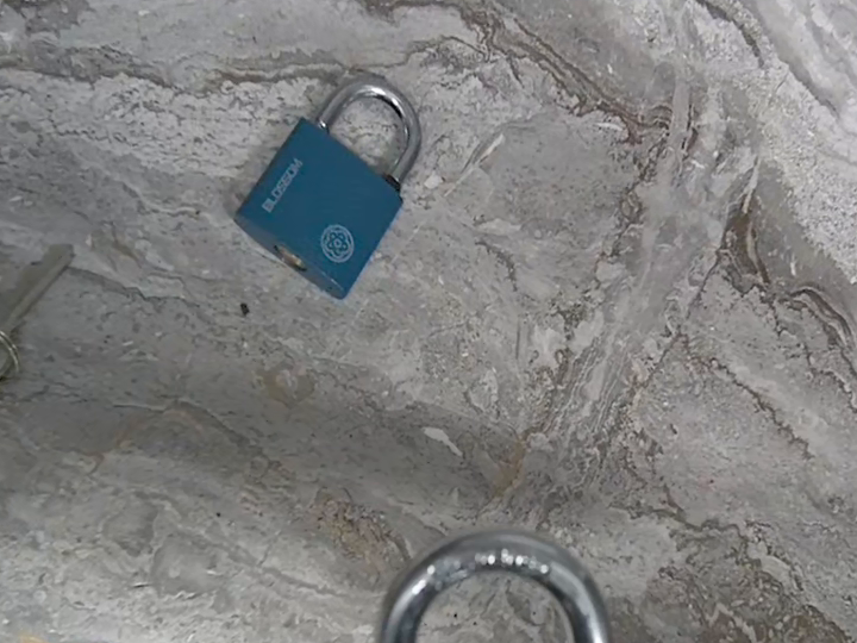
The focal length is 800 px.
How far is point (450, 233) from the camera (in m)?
0.26
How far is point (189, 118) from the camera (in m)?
0.23
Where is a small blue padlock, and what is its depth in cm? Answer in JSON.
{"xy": [318, 212], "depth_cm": 23.1}
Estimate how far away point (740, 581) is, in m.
0.30
